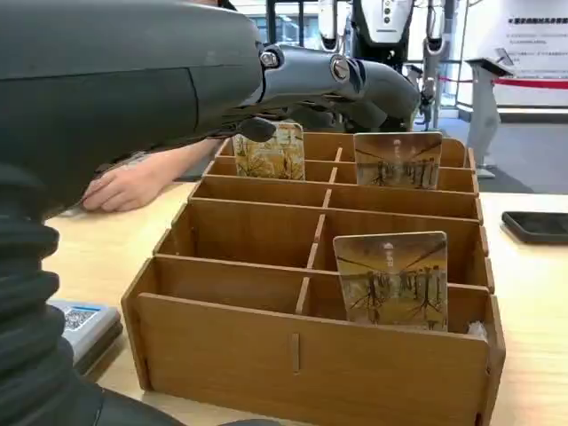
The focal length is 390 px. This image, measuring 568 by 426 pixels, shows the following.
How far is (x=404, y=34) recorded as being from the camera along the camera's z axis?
2012mm

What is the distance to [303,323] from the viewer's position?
0.190 metres

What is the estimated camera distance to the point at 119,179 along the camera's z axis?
54.2 centimetres

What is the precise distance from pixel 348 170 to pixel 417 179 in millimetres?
51

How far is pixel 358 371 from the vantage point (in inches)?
7.50

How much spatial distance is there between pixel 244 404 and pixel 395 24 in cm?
216.6

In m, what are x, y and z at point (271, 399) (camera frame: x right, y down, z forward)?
(-0.007, 0.104, 0.214)

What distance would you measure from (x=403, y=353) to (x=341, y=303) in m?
0.043

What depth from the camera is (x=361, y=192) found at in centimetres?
25.4

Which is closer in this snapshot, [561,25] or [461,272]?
[461,272]

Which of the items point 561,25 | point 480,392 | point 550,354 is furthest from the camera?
point 561,25

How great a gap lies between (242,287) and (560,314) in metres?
0.256

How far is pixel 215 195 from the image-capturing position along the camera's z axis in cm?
28.4

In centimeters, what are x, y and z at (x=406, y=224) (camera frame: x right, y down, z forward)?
(7.5, 0.7, 23.0)

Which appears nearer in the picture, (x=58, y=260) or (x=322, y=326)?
(x=322, y=326)

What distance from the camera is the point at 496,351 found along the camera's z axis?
6.54 inches

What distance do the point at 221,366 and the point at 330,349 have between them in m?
0.065

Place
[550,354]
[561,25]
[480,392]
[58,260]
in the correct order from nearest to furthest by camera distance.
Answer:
1. [480,392]
2. [550,354]
3. [58,260]
4. [561,25]

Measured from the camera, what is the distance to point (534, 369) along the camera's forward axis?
235 millimetres

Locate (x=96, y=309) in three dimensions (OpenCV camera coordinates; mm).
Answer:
(-130, 67, 276)

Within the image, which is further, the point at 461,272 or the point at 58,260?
the point at 58,260

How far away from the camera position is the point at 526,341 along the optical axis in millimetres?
261

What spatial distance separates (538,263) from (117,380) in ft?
1.267
